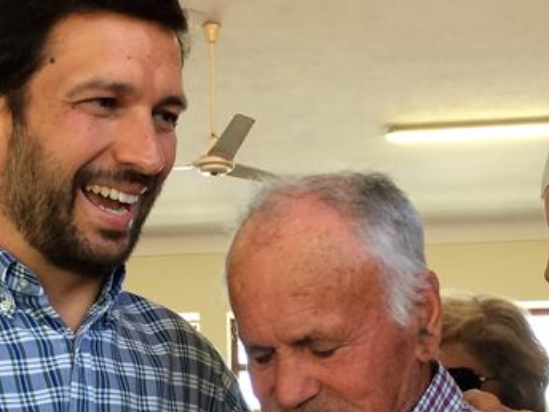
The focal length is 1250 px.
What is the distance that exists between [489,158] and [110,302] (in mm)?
7812

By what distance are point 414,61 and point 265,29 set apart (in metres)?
1.03

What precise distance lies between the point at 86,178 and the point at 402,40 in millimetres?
5477

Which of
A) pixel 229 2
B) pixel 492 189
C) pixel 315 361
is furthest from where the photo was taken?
pixel 492 189

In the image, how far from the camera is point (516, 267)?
11528mm

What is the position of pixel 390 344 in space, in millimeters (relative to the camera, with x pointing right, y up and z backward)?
(145, -174, -1580)

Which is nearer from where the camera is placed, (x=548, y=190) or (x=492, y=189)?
(x=548, y=190)

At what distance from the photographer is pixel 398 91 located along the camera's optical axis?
7757 mm

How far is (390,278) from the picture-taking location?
5.24 ft

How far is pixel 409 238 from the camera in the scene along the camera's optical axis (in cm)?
166

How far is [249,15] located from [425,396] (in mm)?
5073

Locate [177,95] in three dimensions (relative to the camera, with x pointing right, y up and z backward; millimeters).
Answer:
(-131, 150, -1699)

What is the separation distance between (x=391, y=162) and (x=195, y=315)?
3.21 metres

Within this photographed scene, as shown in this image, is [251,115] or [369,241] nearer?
[369,241]

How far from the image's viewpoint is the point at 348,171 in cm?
173

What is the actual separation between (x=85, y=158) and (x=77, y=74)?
0.11m

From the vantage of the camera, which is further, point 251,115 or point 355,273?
point 251,115

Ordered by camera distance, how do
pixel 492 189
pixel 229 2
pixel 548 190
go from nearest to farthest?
pixel 548 190
pixel 229 2
pixel 492 189

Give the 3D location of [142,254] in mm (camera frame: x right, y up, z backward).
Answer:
(-1245, -460, -11778)

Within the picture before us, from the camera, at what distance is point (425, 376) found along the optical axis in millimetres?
1639

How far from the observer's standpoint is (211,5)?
6359 mm

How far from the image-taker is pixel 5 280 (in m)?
1.60

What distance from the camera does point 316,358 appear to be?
1561mm
